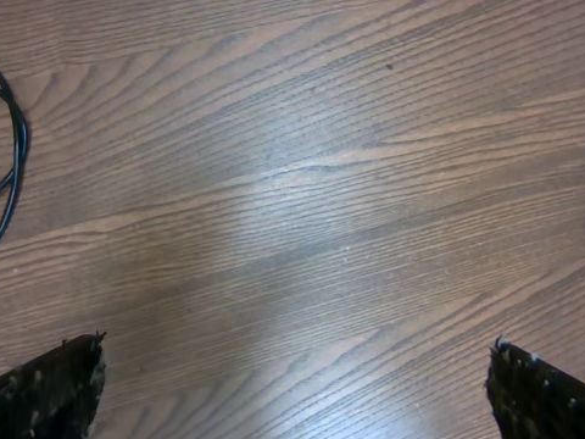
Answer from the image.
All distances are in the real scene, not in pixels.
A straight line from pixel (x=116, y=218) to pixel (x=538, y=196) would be 0.39 meters long.
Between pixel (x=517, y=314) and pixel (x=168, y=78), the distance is 0.39 meters.
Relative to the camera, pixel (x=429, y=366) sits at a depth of 0.37 meters.
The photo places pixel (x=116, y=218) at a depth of 0.33 meters.
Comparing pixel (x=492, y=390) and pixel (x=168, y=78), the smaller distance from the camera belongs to pixel (x=492, y=390).
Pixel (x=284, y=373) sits 0.35 meters from the camera.
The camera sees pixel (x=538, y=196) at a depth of 0.38 meters.
